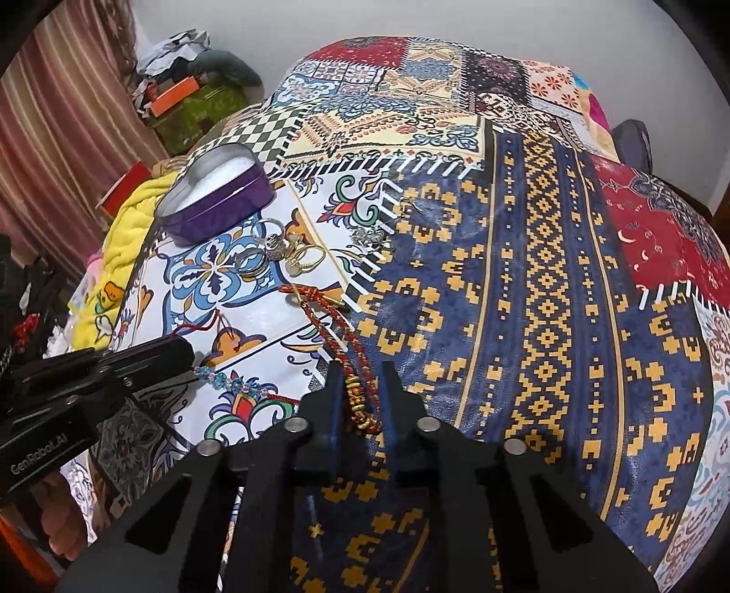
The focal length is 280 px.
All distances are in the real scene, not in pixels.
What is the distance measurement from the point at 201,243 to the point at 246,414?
0.141 meters

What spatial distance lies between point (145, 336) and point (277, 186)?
15.2 cm

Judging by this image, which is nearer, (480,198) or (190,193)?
(480,198)

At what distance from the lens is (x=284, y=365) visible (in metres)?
0.129

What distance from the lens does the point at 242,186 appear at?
0.576ft

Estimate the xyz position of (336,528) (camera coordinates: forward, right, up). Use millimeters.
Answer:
(83, -8, -88)

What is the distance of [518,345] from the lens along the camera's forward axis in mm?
116

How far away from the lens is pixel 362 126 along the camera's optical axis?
0.644 ft

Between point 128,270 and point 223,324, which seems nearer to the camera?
point 223,324

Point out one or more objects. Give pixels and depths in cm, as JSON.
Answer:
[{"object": "bedspread", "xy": [547, 273], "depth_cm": 12.8}]

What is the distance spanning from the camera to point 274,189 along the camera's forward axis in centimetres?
20.8

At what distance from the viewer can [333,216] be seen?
7.13 inches

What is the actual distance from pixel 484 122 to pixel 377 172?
0.118 meters

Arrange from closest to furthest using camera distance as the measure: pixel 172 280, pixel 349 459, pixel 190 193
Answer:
pixel 349 459, pixel 172 280, pixel 190 193

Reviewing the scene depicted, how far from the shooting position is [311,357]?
0.129 meters

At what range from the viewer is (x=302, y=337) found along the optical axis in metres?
0.135

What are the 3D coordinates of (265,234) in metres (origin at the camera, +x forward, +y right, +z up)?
(0.180, -0.061, 0.046)

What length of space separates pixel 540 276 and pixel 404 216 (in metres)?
0.088
